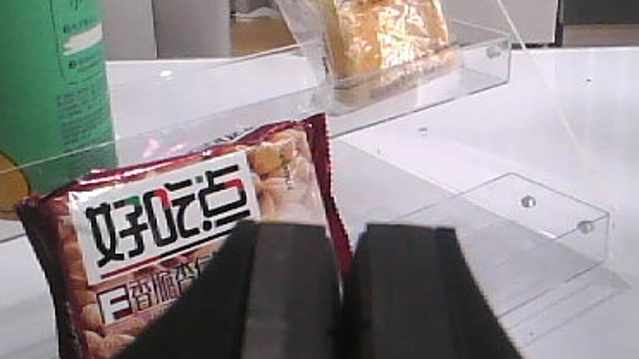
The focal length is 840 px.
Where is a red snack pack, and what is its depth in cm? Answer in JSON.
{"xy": [121, 237], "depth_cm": 34.2}
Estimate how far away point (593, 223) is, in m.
0.553
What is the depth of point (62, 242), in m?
0.334
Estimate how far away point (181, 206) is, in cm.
35.8
